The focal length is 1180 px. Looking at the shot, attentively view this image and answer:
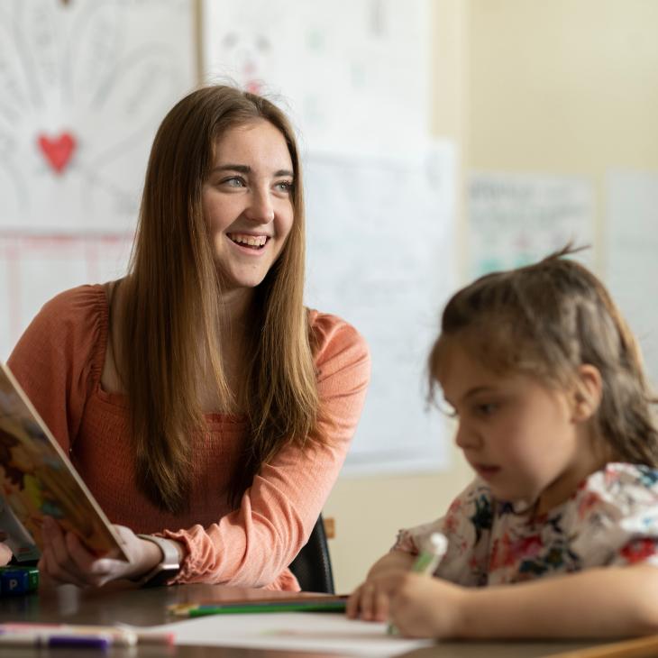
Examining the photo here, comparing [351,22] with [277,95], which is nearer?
[277,95]

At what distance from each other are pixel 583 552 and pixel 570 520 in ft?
0.14

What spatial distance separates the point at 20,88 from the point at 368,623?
2.07m

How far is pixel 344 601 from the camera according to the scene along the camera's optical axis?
1201 mm

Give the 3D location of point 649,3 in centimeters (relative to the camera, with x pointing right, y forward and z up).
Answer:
(122, 451, 124)

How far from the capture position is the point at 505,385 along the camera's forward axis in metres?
1.12

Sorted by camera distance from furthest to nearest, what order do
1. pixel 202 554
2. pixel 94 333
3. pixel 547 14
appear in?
pixel 547 14, pixel 94 333, pixel 202 554

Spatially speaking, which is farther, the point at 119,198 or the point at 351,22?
the point at 351,22

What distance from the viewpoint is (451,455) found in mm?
3758

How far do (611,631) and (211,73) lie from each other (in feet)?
7.79

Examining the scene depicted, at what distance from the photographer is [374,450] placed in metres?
3.54

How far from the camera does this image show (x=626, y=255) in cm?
453

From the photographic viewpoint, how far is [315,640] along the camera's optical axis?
1037mm

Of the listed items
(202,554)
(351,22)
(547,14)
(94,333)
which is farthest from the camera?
(547,14)

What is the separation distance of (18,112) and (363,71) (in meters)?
1.14

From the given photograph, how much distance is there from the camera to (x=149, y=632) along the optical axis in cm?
109

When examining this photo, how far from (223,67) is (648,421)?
2.20 meters

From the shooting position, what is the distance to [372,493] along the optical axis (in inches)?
138

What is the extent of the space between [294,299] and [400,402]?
1841 mm

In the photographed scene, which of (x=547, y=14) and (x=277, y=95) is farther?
(x=547, y=14)

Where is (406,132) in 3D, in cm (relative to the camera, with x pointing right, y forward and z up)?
(24, 362, 60)

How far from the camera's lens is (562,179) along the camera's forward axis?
14.2 feet

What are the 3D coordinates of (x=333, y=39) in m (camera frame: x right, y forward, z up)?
(0.01, 3.46, 0.85)
